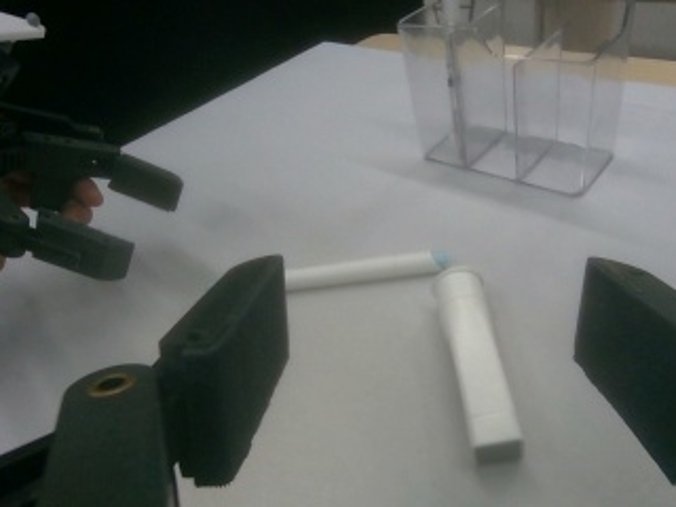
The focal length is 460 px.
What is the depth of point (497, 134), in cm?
29.6
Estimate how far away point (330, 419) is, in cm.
21.0
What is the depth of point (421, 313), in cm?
24.6
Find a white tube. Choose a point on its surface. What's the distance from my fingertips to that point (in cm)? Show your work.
Where the fingertips would meet: pixel (426, 280), depth ≈ 11.2 cm
White tube: pixel (491, 421), depth ≈ 17.3 cm
Ahead = object depth − fingertip depth = 17.3 − 11.2 = 6.1 cm
Right of the fingertips ≈ 2.9 cm
Down from the fingertips ≈ 5.7 cm
Straight-line distance = √(ahead² + right² + down²) = √(6.1² + 2.9² + 5.7²) = 8.8 cm
